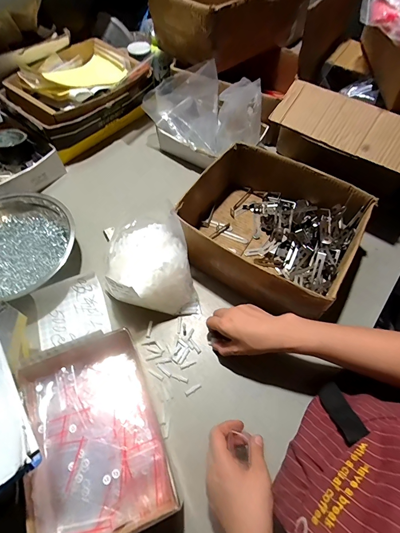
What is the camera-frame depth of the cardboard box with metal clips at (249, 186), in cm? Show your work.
Edge pixels: (182, 196), (349, 267)
True size across the line of sight ≈ 36.2 cm
Apparent size = sqrt((349 - 182)^2 + (267 - 196)^2) = 181 px
Focal length ≈ 300 px
Depth = focal length * true size / apparent size = 300 * 36.2 / 181 = 60.0 cm
